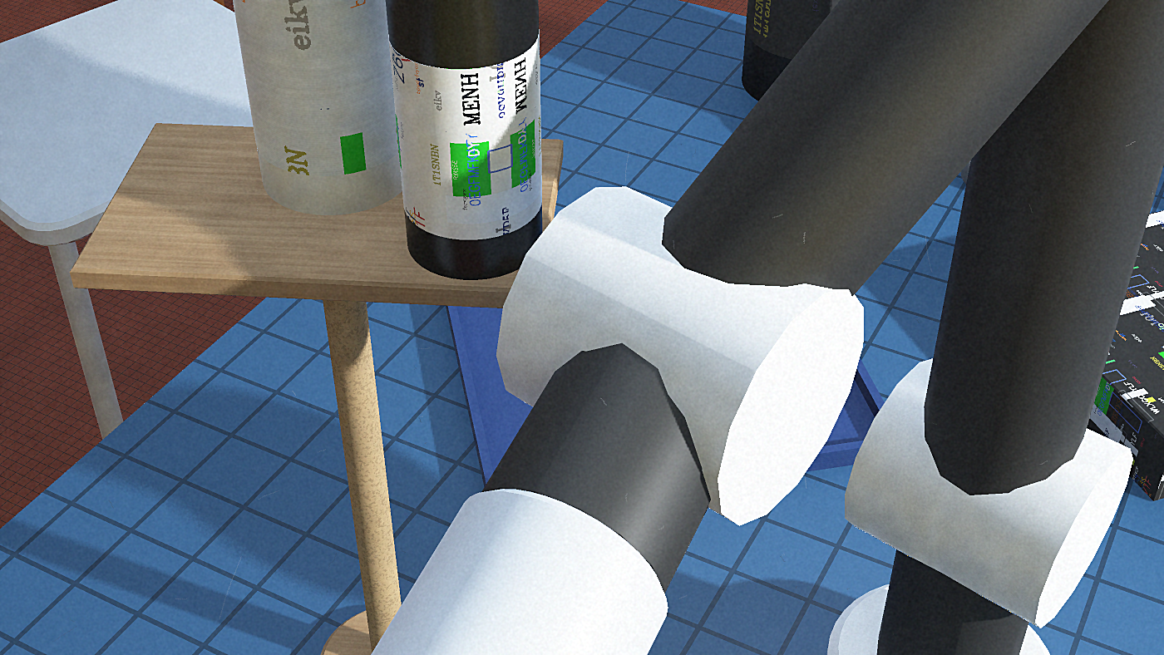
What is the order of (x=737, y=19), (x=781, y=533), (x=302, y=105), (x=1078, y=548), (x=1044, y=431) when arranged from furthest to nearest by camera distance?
(x=737, y=19) → (x=781, y=533) → (x=1078, y=548) → (x=1044, y=431) → (x=302, y=105)

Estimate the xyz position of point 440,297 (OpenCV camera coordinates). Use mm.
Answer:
(-43, -9, 439)

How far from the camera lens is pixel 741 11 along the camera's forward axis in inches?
114.07

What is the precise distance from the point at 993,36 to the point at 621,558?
156 mm

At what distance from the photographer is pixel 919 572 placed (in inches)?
20.97

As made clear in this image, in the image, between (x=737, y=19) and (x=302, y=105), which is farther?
(x=737, y=19)

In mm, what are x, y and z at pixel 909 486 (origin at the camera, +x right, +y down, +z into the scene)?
(114, 55, 505)

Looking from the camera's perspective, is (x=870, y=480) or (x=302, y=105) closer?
(x=302, y=105)

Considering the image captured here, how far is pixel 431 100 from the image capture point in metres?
0.40

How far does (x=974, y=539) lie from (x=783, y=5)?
0.53 m

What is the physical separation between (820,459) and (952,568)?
0.21m

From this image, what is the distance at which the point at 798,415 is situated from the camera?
0.39 meters

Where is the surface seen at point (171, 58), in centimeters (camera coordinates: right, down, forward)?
(-50.8, -33.3, 179.5)

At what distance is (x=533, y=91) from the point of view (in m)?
0.41

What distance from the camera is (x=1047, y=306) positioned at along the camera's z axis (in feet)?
1.43

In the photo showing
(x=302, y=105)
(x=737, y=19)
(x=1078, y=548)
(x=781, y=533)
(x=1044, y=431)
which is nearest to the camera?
(x=302, y=105)

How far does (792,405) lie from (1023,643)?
0.870 ft

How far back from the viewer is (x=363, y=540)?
0.57m

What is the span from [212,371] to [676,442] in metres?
0.47

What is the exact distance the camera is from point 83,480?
2.344 ft

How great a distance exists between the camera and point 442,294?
0.44m

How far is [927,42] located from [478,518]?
160 millimetres
